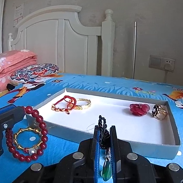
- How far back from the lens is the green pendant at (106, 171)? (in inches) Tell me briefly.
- Maybe 5.3 inches.
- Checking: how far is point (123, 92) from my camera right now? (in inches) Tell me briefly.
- Depth: 17.5 inches.
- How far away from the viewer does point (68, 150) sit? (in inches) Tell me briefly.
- Looks like 7.9 inches.
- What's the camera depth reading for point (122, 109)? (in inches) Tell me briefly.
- About 12.7 inches.
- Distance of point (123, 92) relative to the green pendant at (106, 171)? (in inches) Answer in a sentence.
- The distance is about 13.2 inches.
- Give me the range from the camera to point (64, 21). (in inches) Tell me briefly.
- 39.7 inches from the camera.
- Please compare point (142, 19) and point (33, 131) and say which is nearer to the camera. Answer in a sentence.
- Point (33, 131) is in front.
